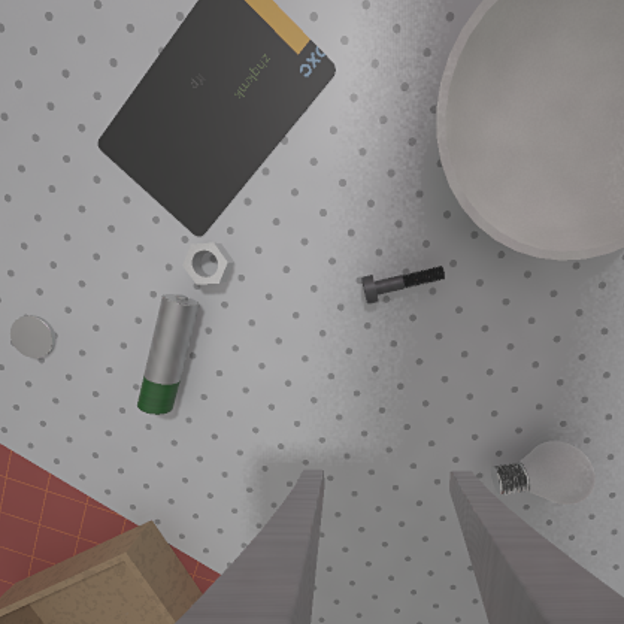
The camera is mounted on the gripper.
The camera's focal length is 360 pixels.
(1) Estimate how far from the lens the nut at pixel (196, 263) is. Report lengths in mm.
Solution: 154
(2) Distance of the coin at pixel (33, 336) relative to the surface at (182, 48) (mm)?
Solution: 136
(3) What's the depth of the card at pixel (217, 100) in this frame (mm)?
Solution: 148
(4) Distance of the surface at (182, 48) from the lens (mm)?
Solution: 148
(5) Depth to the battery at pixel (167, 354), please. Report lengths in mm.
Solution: 151
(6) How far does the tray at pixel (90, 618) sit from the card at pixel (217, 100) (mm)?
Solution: 257
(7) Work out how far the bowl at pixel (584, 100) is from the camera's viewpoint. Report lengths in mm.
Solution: 126
